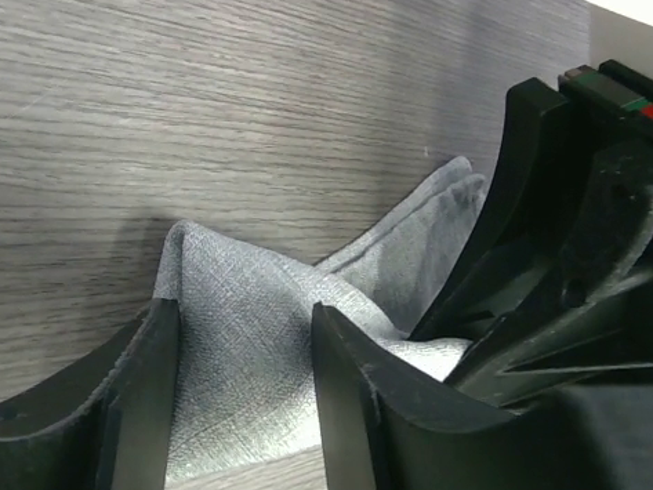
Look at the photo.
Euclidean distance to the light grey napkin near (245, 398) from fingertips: 0.023 metres
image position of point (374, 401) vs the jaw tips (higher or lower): lower
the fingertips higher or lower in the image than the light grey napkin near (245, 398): higher
